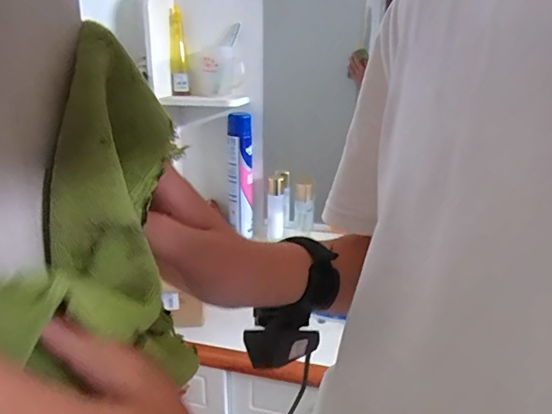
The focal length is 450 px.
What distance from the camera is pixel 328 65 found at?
1.557 meters

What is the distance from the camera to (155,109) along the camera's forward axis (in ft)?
0.735

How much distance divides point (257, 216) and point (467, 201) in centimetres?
96.2

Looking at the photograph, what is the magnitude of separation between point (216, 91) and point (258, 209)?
31.4 cm

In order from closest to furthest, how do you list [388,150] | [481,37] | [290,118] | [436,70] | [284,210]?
1. [481,37]
2. [436,70]
3. [388,150]
4. [284,210]
5. [290,118]

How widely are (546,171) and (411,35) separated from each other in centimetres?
13.9

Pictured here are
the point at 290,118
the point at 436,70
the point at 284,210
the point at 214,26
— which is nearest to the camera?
the point at 436,70

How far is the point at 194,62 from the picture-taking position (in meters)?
1.041

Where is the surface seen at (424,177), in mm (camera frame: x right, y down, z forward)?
(80, -16, 240)

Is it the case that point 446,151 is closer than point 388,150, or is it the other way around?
point 446,151

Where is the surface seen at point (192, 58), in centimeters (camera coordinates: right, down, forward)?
(-19.7, -34.7, 104.4)

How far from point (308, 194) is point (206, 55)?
404mm

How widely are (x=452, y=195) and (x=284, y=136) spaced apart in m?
1.332

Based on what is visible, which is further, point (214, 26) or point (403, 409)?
point (214, 26)

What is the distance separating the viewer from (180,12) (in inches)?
39.48

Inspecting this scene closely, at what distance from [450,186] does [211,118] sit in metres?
0.948

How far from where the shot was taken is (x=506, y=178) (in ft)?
0.634

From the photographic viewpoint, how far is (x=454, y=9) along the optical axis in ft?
0.796

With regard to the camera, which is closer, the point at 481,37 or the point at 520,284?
the point at 520,284

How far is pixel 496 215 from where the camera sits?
0.196m

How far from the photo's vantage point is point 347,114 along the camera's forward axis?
169.9 cm

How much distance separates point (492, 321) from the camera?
193mm

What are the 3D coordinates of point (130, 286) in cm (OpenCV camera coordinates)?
(-6.5, 3.6, 20.0)
